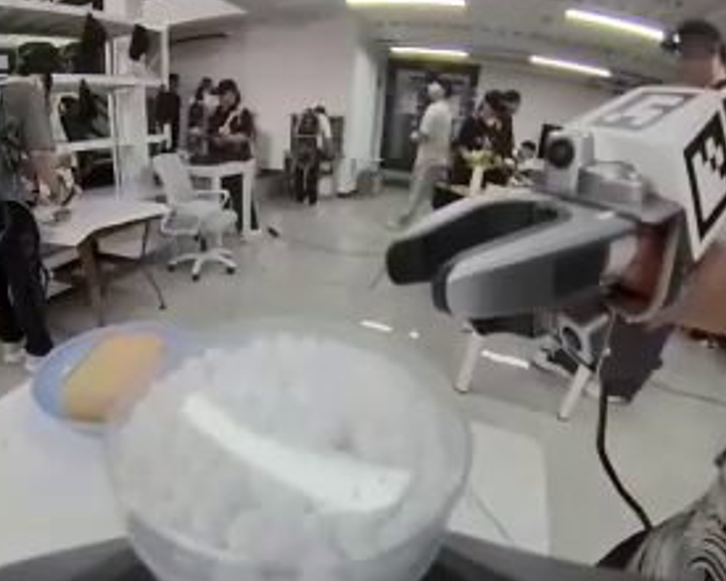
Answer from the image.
what is distance of the surface at <331, 6> to the camera
1) 3.12 m
2) 4.90 m
3) 7.69 m
4) 12.07 m
2
Between the surface at <442, 334> and the surface at <421, 64>, which is nearer the lens?
1) the surface at <421, 64>
2) the surface at <442, 334>
2
need distance the surface at <331, 6> to the surface at <563, 88>
1) 0.96 m
2) 0.47 m
3) 1.95 m
4) 3.98 m
4
distance from camera to the surface at <563, 88>?
1) 6.33 m
2) 9.28 m
1
So how far away from us is the surface at <199, 225> in this picture?
1) 8.14 m
2) 3.88 m
3) 5.62 m
4) 2.68 m
4
Less than 20 m between the lens and the surface at <423, 77>?
1) No
2) Yes
2
what is distance between the surface at <442, 334> and the surface at <421, 64>
1) 5.65 m
2) 3.78 m
3) 8.43 m
1
what is distance of the surface at <592, 328> to the camera
1) 0.22 m
2) 0.34 m
1
